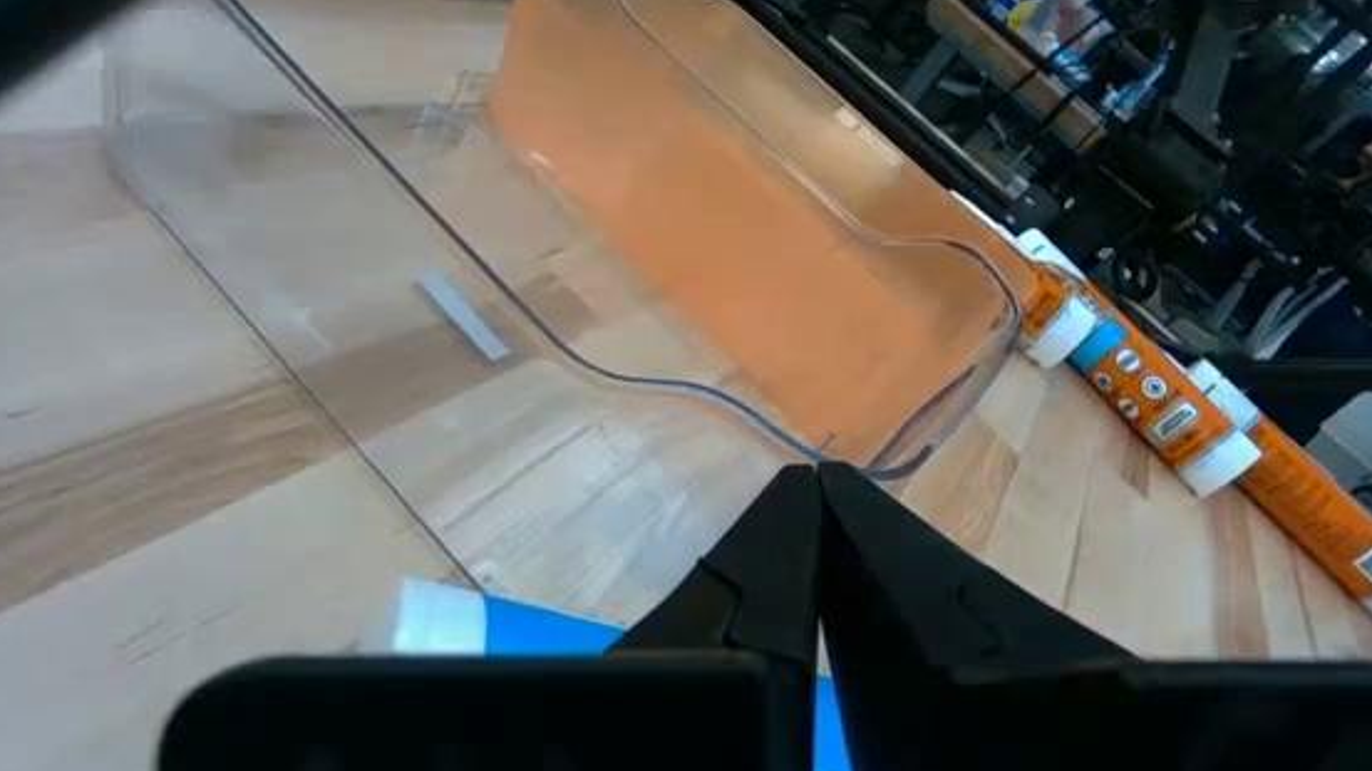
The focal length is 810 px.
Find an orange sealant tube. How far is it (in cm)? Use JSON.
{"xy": [1291, 484], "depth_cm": 60.5}
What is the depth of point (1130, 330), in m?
0.570
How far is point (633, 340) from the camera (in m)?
0.320
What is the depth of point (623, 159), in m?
0.346
